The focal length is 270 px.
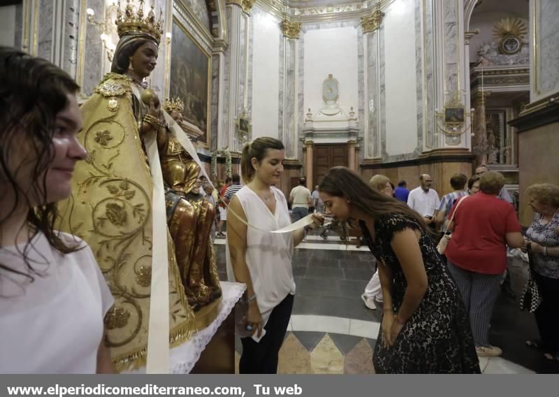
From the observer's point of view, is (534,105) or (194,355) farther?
(534,105)

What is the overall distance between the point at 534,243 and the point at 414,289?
2.09 metres

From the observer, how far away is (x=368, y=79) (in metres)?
12.8

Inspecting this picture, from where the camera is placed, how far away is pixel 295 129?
13539mm

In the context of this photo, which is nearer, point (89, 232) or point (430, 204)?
point (89, 232)

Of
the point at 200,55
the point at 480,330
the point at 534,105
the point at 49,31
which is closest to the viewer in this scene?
the point at 480,330

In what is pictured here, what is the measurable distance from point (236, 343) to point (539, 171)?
560 centimetres

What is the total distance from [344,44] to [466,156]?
27.5 feet

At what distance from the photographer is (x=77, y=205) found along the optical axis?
103 cm

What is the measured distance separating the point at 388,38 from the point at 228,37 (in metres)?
6.84

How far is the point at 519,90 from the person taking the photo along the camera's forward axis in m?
13.0

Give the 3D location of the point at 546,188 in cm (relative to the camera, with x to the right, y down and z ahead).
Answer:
(238, -9, 237)

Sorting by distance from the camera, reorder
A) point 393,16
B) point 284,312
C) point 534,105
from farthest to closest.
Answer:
1. point 393,16
2. point 534,105
3. point 284,312

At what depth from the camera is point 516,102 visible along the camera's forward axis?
13.9 metres

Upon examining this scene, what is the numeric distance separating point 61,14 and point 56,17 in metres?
0.08

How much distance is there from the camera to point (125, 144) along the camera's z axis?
1127 millimetres

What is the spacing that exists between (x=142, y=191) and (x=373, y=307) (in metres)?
3.09

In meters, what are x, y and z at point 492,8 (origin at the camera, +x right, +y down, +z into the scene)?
(11.09, -9.89, 13.85)

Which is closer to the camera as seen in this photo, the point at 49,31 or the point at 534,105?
the point at 49,31

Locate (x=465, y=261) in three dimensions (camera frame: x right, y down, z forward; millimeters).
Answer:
(1664, 567, 2383)

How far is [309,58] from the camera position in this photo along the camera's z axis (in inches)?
538

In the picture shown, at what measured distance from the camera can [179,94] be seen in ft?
26.3

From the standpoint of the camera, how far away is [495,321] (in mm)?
2996
